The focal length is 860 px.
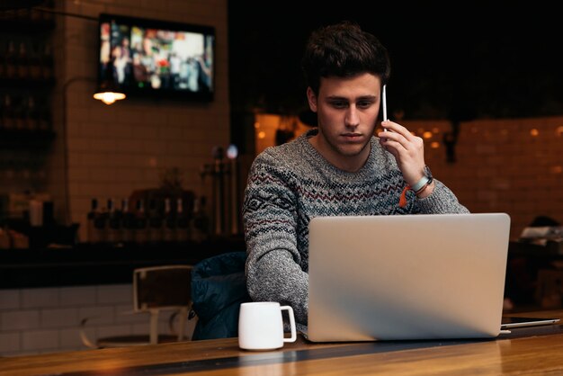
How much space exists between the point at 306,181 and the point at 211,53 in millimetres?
5074

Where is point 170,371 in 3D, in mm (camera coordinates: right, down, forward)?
(-189, 313, 1457)

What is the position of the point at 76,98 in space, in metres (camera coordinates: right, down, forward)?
(-1.62, -0.71, 6.79)

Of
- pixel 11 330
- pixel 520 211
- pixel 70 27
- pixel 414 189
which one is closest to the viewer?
pixel 414 189

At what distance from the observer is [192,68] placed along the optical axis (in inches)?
280

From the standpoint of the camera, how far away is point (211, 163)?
7.37 metres

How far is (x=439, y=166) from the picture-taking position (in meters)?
8.25

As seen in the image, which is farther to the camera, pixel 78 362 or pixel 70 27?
pixel 70 27

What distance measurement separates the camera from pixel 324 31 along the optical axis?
7.52 ft

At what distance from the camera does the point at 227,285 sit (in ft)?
6.80

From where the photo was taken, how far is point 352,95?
2197 millimetres

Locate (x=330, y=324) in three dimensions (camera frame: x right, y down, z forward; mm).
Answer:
(97, 269, 1692)

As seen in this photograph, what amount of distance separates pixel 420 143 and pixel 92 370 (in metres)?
1.05

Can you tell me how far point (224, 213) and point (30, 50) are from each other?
6.80 feet

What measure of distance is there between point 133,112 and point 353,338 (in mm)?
5609

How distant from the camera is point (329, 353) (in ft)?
5.28

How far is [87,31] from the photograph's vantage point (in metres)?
6.83

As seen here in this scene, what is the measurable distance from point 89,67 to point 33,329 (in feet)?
8.59

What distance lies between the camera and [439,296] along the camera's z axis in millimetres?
1652

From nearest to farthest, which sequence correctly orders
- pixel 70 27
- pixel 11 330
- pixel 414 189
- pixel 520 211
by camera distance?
pixel 414 189 → pixel 11 330 → pixel 70 27 → pixel 520 211

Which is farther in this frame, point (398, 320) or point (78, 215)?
point (78, 215)

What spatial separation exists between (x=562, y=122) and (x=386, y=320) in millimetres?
6733

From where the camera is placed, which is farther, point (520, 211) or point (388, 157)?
point (520, 211)
